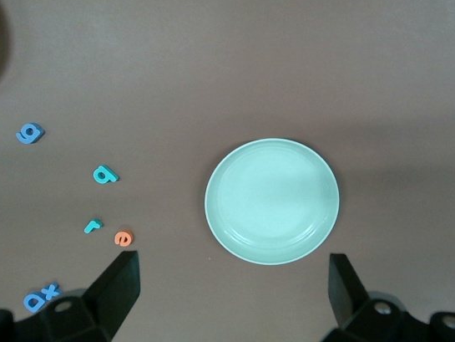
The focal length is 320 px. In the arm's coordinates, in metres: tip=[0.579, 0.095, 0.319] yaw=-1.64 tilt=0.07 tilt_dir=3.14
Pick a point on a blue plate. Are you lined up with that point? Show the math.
Blue plate: at (271, 200)
Spot straight below the gripper: (247, 146)
Error right in the picture ≈ 0.035 m
Error up in the picture ≈ -0.090 m
Picture right, in the arm's axes = (cos(yaw), sin(yaw)) = (cos(-1.64), sin(-1.64)) = (-0.069, -0.998)
Picture up, in the arm's axes = (-sin(yaw), cos(yaw)) = (0.998, -0.069)
Move = error right · picture right + error up · picture up = 0.035 · (-0.069, -0.998) + (-0.090) · (0.998, -0.069) = (-0.092, -0.029) m
Goal = tip + move = (0.579, 0.095) + (-0.092, -0.029) = (0.487, 0.066) m
Length of the move = √((-0.092)² + (-0.029)²) = 0.096 m
Lined up (within 0.02 m)? 0.096 ≥ 0.02, so no
